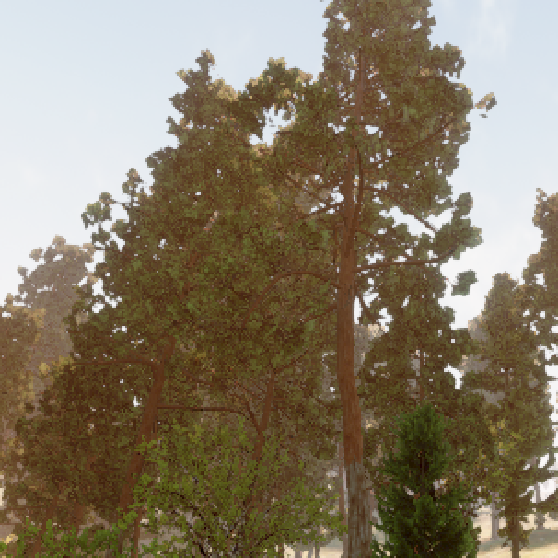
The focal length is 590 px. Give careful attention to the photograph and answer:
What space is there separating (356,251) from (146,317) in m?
15.7

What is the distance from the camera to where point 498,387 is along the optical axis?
58541mm

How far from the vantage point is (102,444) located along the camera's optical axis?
130 ft

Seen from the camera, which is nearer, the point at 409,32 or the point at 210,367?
the point at 210,367

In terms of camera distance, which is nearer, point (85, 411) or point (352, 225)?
point (352, 225)

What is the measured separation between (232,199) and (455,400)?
2011 cm

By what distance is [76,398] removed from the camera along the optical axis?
40.5 metres

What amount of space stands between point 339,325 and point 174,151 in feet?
52.6

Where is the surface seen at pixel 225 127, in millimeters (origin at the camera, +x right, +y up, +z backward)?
(-2978, 9092, -37144)

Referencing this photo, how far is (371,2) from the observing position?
42.5 m

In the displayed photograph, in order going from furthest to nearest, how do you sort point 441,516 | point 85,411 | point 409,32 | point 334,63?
point 409,32 > point 334,63 > point 85,411 > point 441,516

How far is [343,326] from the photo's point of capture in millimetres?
34167

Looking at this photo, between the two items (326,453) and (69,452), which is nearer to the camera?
(69,452)

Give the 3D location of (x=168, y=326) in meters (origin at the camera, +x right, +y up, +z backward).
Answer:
(-5.58, -2.59, -31.79)

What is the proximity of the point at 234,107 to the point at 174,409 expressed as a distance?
69.1 ft

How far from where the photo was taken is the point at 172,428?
39104 mm

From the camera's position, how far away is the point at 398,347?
4114 cm

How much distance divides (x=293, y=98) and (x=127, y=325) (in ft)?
69.4

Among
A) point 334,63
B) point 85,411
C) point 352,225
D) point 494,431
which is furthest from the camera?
point 334,63

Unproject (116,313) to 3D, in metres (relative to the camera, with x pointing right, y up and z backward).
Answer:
(-11.35, -2.65, -44.19)

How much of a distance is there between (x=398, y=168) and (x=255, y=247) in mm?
11744

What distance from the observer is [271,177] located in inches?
1586

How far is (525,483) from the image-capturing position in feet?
166
